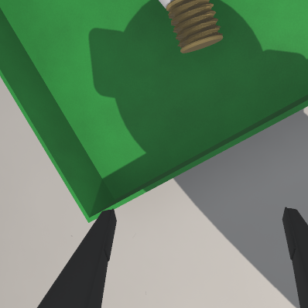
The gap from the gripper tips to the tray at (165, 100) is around 12.6 centimeters.
